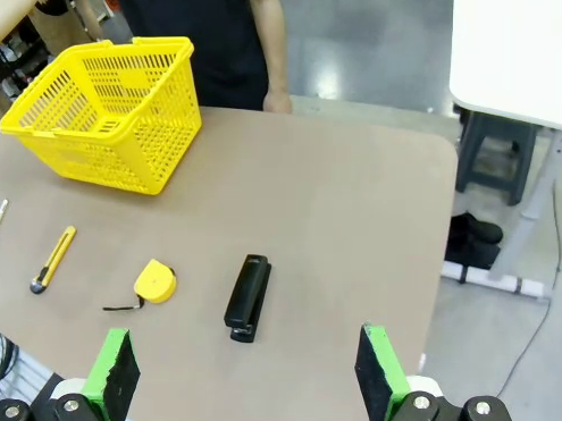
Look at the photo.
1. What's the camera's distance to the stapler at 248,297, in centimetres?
52.6 centimetres
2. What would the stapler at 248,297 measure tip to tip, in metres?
0.119 metres
